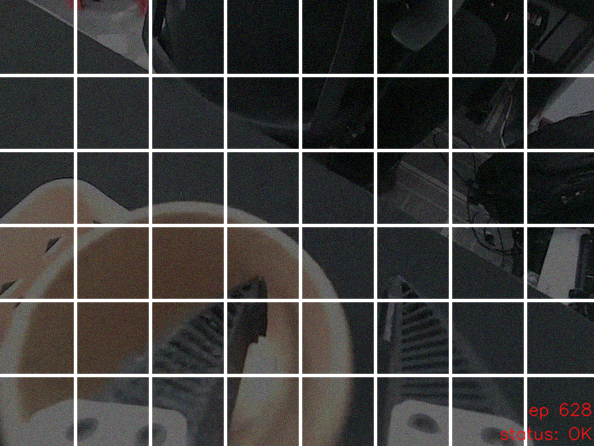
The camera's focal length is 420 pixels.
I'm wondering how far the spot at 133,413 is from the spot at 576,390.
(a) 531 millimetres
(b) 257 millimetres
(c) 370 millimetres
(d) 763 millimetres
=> c
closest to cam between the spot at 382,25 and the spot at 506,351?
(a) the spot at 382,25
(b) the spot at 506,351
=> b
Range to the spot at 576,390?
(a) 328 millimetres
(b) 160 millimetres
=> a
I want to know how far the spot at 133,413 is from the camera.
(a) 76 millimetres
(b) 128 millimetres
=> a
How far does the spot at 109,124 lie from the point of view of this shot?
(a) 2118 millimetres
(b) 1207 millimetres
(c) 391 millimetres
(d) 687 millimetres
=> c
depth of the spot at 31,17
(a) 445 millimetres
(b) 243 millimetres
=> a
